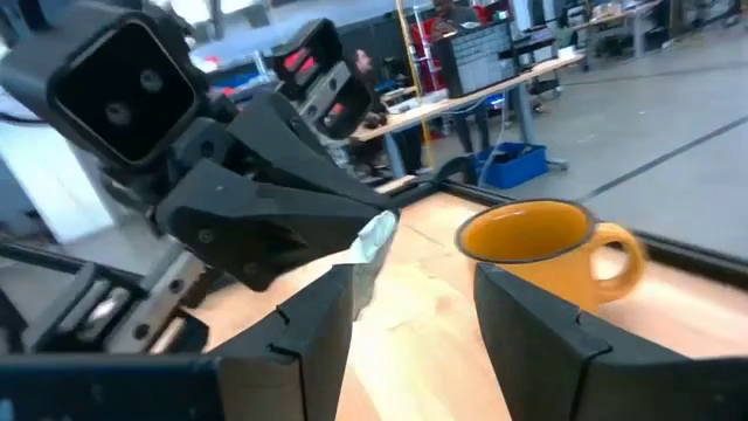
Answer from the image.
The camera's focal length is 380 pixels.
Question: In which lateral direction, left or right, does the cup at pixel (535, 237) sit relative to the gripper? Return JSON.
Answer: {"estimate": "right"}

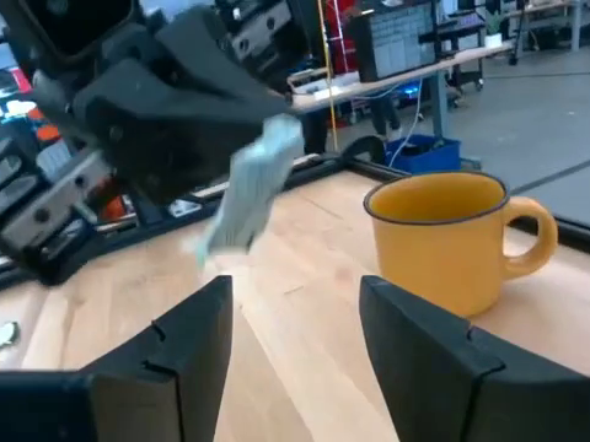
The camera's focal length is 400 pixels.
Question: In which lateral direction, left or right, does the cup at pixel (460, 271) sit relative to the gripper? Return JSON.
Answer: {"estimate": "right"}

